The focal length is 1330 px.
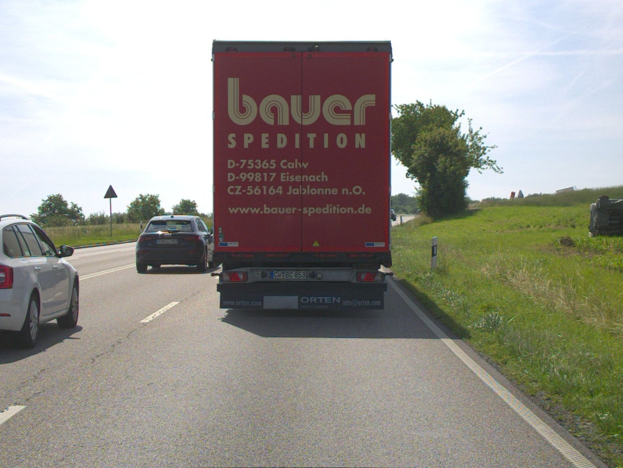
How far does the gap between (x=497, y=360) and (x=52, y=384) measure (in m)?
4.80

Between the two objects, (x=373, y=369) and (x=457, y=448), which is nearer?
(x=457, y=448)

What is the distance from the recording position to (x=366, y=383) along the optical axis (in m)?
11.9

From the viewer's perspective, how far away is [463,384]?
11.8m

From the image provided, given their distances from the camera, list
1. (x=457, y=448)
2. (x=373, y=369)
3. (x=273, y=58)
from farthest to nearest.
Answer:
1. (x=273, y=58)
2. (x=373, y=369)
3. (x=457, y=448)

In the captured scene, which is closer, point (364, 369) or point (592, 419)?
point (592, 419)

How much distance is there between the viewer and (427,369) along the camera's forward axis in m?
13.0

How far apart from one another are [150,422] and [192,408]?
1.68ft

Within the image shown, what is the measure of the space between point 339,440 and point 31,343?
609 centimetres

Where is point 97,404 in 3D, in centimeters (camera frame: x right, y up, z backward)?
(-167, -133, -1043)

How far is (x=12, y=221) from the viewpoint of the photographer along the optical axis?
47.8ft

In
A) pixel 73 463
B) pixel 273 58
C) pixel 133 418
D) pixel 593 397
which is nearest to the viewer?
pixel 73 463

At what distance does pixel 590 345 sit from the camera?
14002mm

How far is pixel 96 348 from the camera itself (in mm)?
14765

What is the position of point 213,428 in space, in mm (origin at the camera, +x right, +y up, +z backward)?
(-689, -1363, -9432)

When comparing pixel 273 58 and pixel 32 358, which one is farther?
pixel 273 58

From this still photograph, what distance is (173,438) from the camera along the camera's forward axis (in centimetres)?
895

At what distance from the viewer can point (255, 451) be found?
8.44 m

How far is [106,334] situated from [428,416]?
23.5ft

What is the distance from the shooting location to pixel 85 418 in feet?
32.1

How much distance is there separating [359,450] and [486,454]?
2.62 feet

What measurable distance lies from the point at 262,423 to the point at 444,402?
5.90ft

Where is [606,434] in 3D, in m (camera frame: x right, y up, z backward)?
(2.05, -1.38, -9.29)
